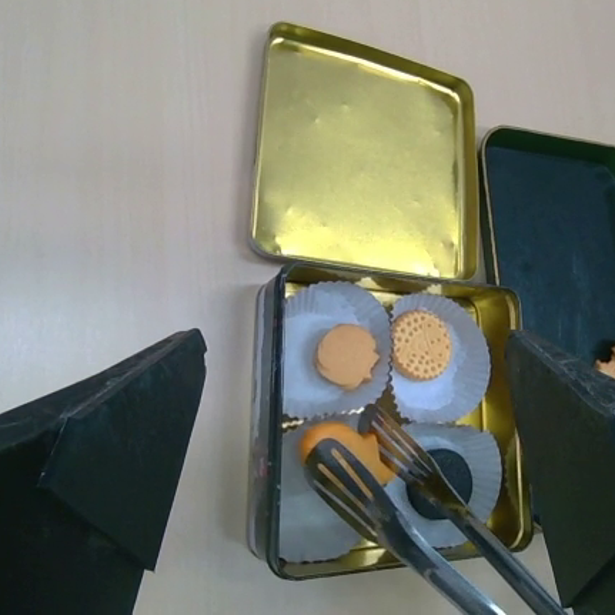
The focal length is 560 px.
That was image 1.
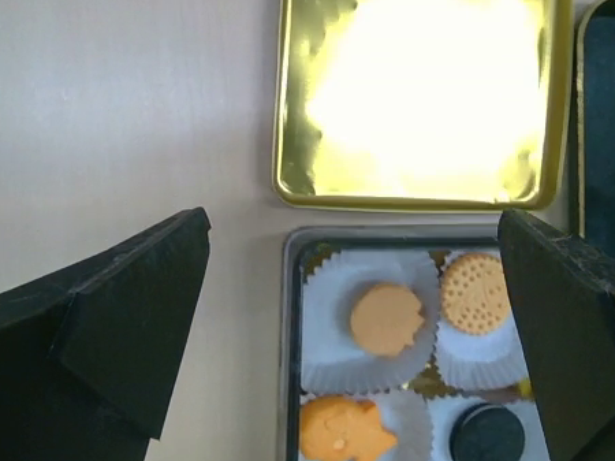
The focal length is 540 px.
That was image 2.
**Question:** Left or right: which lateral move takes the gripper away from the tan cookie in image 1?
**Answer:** left

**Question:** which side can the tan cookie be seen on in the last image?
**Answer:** right

